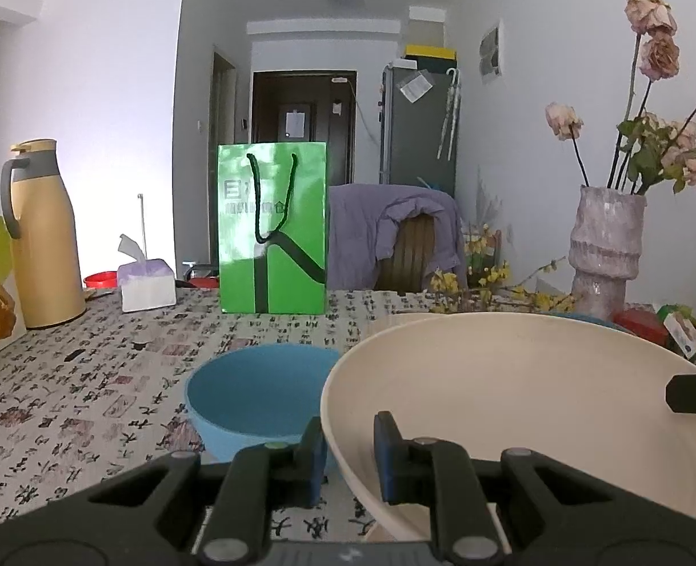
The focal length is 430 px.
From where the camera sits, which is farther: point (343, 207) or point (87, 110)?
point (87, 110)

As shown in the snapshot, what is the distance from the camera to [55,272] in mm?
616

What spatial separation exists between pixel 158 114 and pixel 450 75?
222.7 cm

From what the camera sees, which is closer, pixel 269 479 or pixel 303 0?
pixel 269 479

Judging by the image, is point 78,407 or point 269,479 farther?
point 78,407

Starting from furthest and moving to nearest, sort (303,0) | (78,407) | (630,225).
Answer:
(303,0)
(630,225)
(78,407)

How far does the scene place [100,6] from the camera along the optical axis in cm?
241.0

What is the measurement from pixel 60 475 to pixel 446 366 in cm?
33.6

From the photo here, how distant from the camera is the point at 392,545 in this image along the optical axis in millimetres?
57

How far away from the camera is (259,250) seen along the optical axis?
0.69 meters

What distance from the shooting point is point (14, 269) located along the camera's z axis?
56.7 cm

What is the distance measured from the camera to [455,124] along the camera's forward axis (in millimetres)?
3168

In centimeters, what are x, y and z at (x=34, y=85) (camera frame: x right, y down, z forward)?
(-258.7, -171.3, 255.5)

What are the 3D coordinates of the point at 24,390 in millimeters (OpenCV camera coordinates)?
(-409, 124, 411)

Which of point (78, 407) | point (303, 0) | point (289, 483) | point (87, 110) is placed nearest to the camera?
point (289, 483)

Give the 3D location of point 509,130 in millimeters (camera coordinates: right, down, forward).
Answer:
(877, -854, 2128)

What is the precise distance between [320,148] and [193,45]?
3.00m

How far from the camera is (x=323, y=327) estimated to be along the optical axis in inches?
25.96

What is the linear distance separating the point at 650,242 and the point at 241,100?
4604 mm

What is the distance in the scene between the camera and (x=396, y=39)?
4537 millimetres

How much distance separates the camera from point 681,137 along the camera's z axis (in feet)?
1.83

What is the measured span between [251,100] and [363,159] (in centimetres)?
157.9

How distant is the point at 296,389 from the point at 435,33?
4.17 meters
